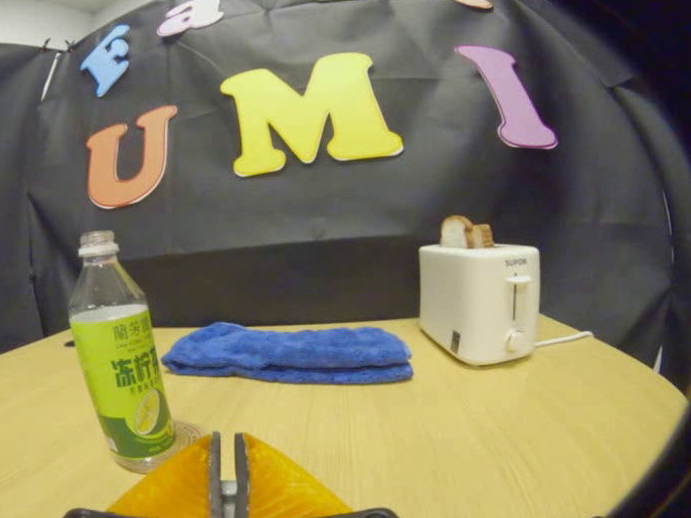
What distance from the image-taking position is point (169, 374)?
1.202 feet

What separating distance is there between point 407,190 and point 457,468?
1.689ft

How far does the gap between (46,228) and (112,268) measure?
0.863m

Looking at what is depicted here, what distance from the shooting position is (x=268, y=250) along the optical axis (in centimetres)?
61.3

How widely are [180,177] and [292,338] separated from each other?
0.490 meters

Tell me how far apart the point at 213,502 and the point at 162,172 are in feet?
2.527

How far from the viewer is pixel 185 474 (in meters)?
0.080

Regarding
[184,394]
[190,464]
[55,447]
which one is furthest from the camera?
[184,394]

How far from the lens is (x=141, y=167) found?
2.155 ft

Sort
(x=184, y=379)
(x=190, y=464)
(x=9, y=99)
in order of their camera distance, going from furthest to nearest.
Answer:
(x=9, y=99)
(x=184, y=379)
(x=190, y=464)

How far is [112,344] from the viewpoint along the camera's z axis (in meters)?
0.152

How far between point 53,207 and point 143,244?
391 mm

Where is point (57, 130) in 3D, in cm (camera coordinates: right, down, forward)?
(-89.1, -55.7, 68.5)

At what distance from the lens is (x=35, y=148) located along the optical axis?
0.669m

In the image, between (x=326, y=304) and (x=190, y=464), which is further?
(x=326, y=304)

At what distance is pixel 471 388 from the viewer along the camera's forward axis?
318 millimetres

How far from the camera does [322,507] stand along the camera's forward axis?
0.234 feet

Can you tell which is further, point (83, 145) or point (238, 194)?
point (83, 145)

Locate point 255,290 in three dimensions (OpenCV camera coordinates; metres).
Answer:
(-0.176, 0.070, 0.619)

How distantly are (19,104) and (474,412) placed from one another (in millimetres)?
1547

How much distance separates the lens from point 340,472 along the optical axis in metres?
0.189

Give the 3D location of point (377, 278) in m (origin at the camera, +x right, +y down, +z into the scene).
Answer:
(0.062, 0.039, 0.607)

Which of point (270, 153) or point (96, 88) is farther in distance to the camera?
point (96, 88)
